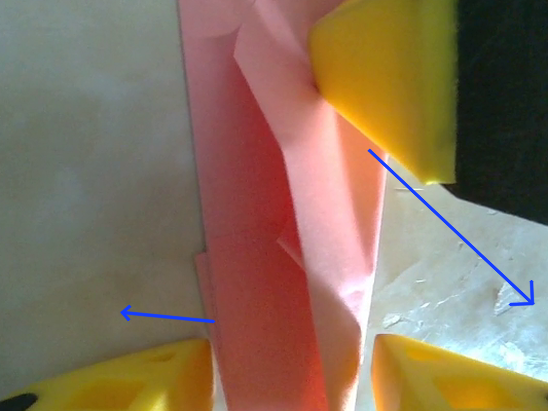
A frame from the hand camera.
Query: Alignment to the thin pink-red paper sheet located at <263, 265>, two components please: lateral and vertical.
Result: 0.6 centimeters to the left, 1.8 centimeters up
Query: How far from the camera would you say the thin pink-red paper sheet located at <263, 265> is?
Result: 9.5 centimeters
